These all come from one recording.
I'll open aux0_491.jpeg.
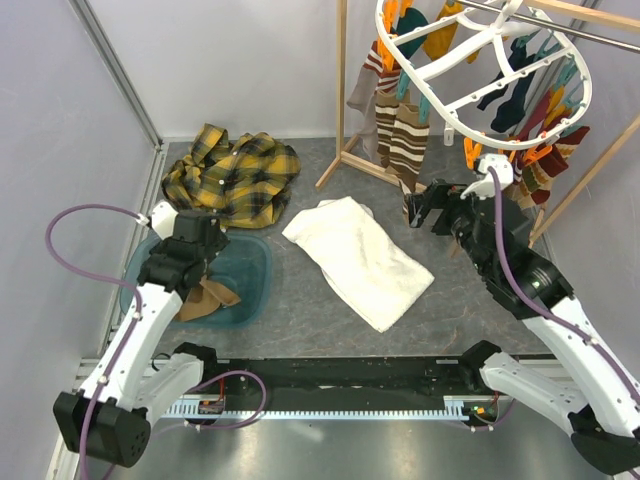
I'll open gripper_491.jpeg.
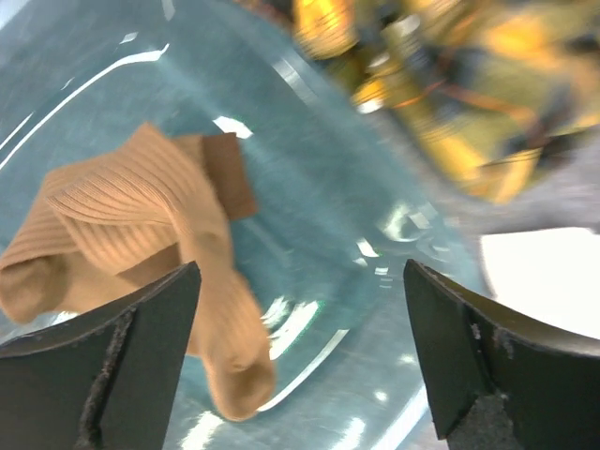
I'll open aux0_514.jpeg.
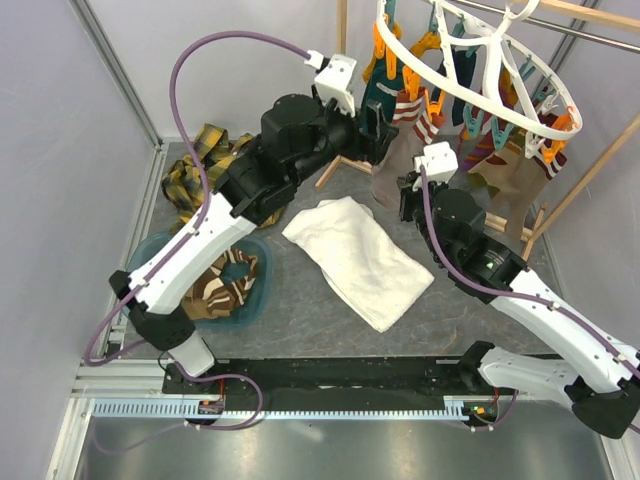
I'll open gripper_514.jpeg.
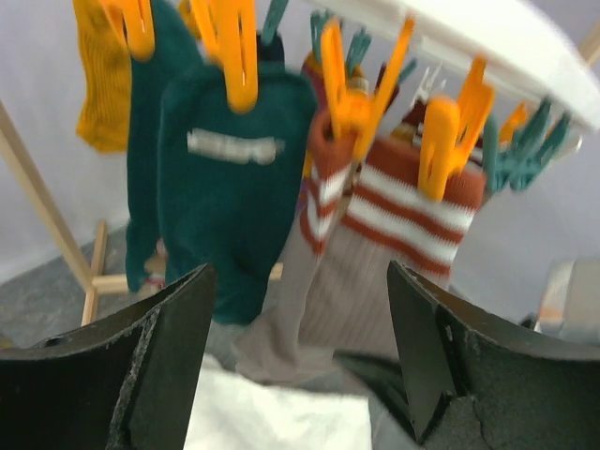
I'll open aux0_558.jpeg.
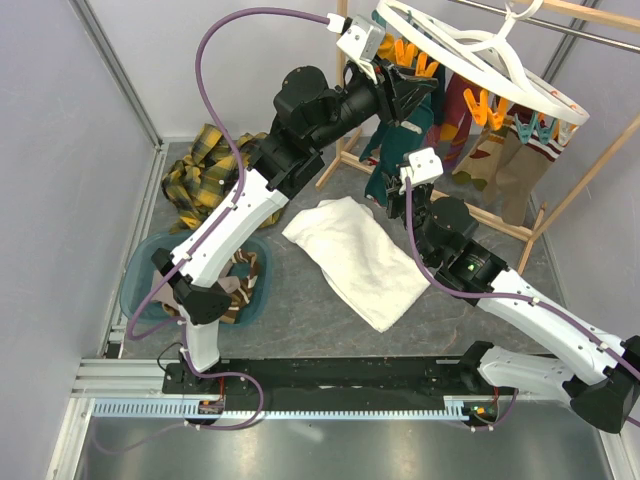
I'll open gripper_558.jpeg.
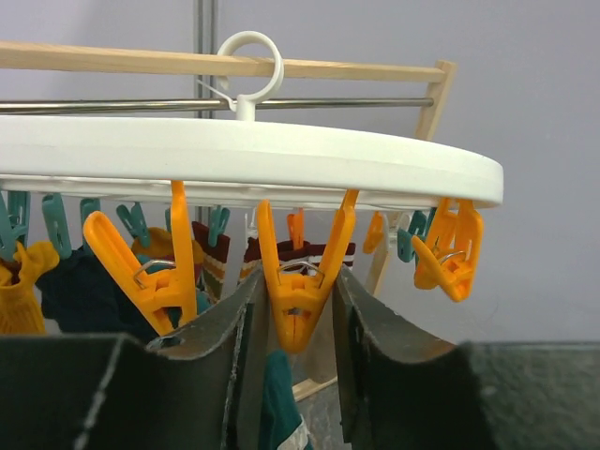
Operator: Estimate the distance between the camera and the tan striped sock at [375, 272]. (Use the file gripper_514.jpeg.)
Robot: 21.6 cm
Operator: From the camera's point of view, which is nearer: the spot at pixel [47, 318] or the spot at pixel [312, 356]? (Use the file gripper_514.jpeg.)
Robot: the spot at pixel [312, 356]
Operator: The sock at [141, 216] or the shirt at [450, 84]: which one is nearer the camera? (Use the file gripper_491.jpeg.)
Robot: the sock
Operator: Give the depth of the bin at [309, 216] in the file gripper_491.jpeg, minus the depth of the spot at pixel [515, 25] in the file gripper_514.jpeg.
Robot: 17.8 cm
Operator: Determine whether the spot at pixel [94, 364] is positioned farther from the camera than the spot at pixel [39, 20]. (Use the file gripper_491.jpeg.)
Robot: no
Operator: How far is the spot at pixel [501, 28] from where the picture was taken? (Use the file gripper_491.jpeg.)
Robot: 25.8 cm
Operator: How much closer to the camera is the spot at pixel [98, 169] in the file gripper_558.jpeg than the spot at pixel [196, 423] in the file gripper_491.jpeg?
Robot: 18.5 cm
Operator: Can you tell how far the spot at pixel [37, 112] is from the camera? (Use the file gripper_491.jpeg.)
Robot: 25.2 cm
